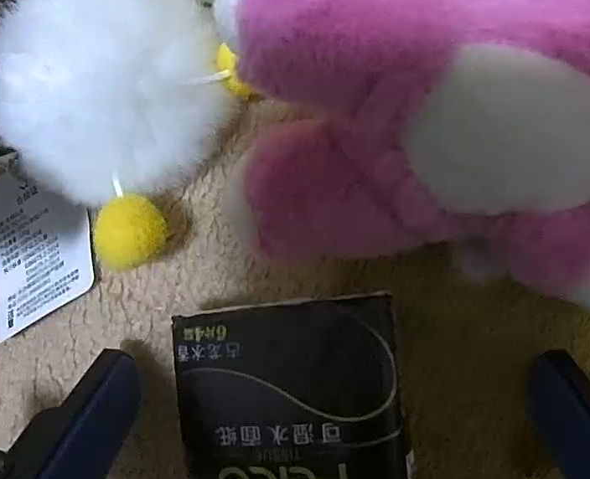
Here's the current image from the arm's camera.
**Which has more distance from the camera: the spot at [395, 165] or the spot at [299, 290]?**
The spot at [299, 290].

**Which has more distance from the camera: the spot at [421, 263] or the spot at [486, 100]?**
The spot at [421, 263].

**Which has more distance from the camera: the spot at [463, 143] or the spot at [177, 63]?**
The spot at [177, 63].

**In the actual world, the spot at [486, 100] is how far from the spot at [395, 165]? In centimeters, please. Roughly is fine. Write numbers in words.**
Two centimetres.

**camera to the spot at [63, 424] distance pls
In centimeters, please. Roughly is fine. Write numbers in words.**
Eight centimetres.

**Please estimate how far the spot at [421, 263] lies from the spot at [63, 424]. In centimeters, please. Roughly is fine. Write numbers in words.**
Eight centimetres.

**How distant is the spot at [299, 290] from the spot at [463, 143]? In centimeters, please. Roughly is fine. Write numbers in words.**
Six centimetres.

